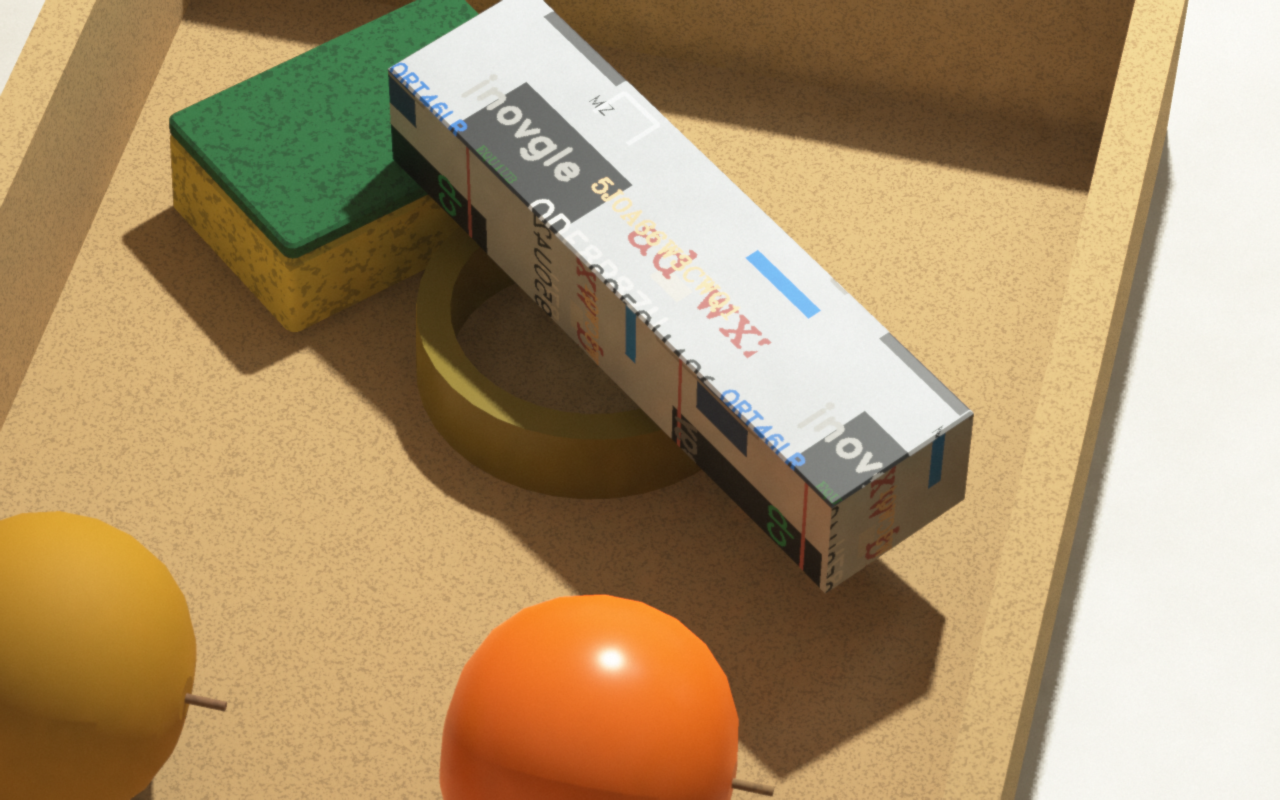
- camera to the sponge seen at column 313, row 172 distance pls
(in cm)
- 129cm
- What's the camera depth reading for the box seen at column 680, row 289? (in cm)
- 122cm
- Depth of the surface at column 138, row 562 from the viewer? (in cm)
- 116cm
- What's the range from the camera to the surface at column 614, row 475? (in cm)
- 126cm
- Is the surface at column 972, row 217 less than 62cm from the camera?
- no
